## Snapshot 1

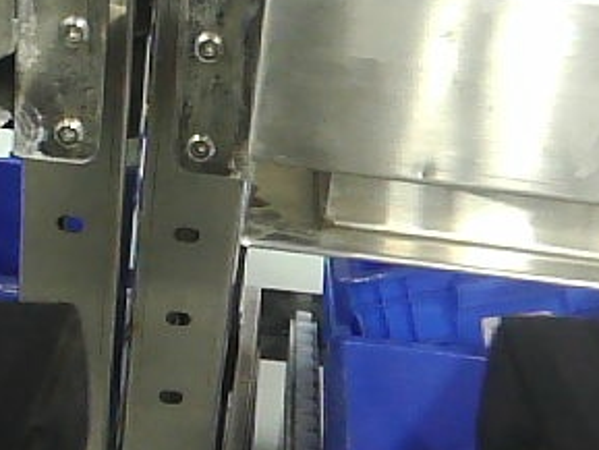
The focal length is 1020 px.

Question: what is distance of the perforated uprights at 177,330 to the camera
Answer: 50.8 centimetres

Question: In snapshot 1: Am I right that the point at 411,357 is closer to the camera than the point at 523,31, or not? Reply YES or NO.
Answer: NO

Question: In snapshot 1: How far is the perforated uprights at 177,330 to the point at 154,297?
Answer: 2.9 centimetres

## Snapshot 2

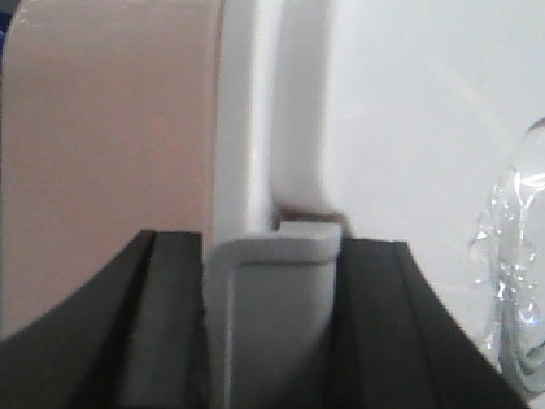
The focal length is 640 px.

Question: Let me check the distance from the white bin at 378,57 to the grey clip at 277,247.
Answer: 4.3 centimetres

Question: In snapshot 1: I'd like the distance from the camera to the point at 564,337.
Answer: 11.4 centimetres

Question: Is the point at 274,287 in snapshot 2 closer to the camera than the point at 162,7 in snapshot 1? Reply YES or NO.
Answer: YES

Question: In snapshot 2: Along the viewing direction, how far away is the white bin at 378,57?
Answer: 12.0 centimetres

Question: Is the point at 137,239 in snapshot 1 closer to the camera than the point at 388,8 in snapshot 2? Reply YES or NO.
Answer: NO

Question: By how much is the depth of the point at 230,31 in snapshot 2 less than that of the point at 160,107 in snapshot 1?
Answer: 32.5 centimetres

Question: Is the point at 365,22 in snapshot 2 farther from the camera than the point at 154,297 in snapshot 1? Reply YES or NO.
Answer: NO

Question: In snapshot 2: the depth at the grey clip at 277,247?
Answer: 10.4 centimetres

